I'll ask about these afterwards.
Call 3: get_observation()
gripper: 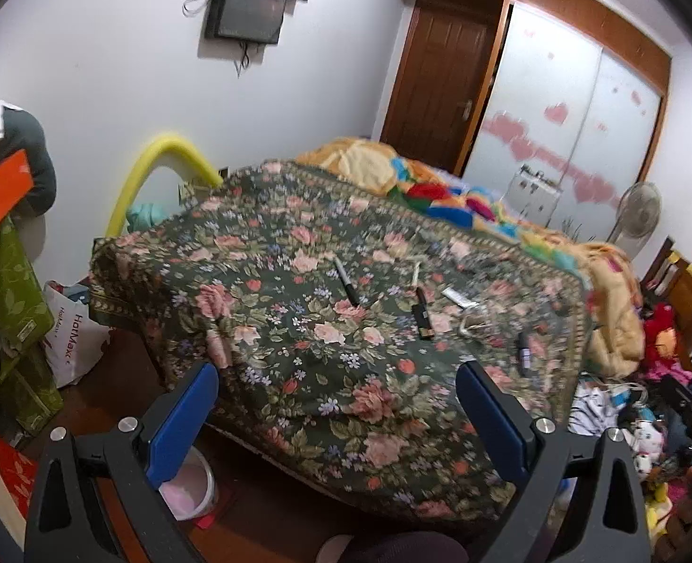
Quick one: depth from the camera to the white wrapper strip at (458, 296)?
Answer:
Approx. 0.543 meters.
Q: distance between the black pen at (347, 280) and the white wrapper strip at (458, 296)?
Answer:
Approx. 0.224 meters.
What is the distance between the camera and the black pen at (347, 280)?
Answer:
Approx. 0.511 meters.
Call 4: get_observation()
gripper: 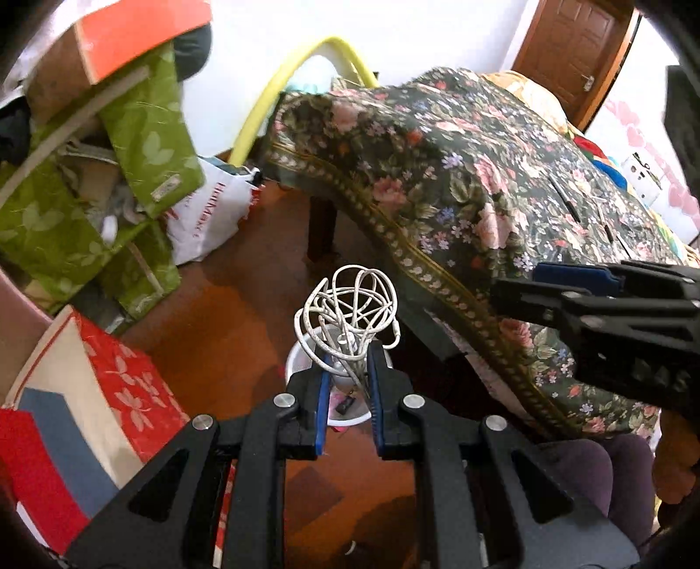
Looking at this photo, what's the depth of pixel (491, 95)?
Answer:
Approx. 0.506 meters.
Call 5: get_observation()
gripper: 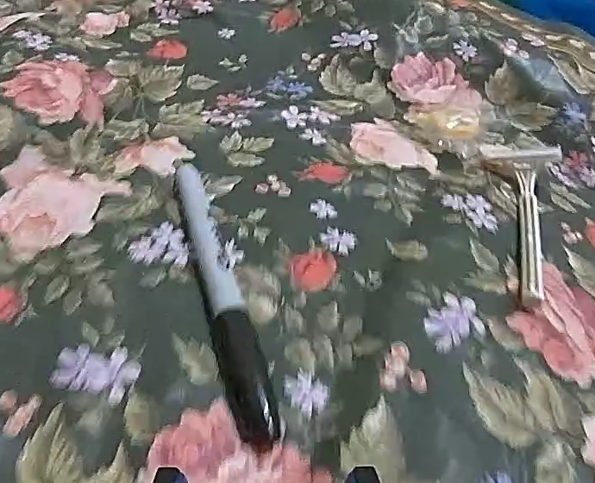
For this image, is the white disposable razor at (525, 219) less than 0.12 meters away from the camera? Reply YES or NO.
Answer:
NO.
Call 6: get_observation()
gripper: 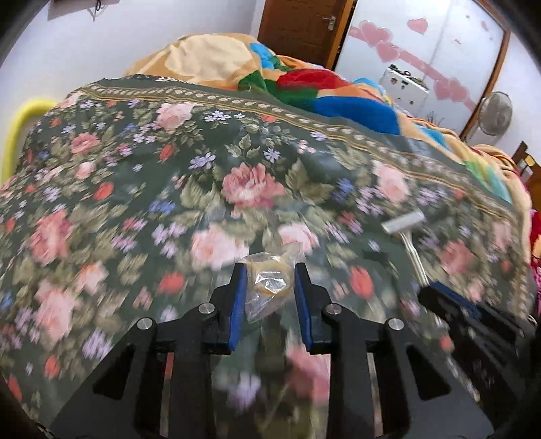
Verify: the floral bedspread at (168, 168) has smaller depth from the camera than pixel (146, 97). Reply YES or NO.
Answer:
YES.
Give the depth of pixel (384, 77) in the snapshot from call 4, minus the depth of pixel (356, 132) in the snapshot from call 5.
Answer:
0.808 meters.
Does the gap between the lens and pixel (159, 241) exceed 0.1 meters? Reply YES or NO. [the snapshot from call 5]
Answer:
YES.
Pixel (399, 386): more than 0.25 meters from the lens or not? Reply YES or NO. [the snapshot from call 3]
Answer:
YES.
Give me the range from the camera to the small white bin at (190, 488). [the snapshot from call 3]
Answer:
Approx. 0.483 meters.
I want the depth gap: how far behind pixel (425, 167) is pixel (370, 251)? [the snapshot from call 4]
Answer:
Approx. 0.499 meters.
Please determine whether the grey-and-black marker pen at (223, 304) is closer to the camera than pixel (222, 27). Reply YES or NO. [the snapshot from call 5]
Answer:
YES.
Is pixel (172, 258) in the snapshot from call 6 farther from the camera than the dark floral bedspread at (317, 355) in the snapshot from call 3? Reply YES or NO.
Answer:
NO.
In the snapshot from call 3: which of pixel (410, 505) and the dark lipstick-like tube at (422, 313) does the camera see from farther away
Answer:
The dark lipstick-like tube at (422, 313).
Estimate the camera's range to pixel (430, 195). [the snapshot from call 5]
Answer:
Approx. 0.248 meters.
